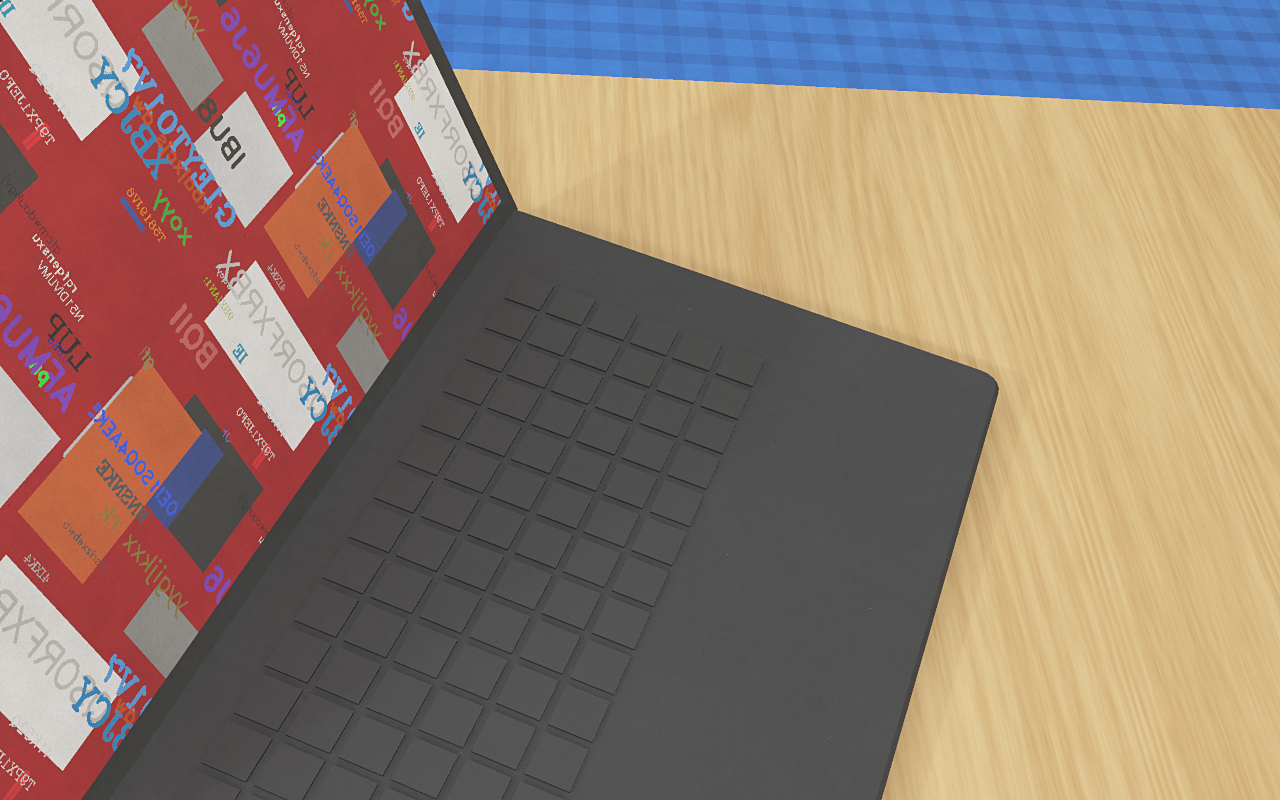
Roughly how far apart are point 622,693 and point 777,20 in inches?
59.78

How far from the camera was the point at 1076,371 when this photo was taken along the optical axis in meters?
0.603

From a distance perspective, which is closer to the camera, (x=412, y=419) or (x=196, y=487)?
(x=196, y=487)

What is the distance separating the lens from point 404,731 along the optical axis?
0.452 meters

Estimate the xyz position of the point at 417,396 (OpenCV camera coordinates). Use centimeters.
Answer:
(-8.8, -0.1, 54.2)

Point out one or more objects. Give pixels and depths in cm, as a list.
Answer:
- laptop (418, 451): 52.4 cm

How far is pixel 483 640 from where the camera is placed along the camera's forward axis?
0.475 m

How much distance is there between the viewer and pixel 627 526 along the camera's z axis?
0.512 metres

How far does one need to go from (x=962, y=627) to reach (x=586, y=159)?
0.945ft

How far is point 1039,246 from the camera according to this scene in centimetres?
65.3

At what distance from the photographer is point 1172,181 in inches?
27.35

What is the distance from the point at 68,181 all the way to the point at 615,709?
240 millimetres

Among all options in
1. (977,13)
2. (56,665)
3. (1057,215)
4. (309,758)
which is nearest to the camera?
(56,665)

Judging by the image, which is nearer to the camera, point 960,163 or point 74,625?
point 74,625

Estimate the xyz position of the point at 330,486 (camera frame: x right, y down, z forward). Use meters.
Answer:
(-0.115, 0.032, 0.511)

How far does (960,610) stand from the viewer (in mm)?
518

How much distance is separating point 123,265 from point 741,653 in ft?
0.794

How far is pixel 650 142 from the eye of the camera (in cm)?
67.4
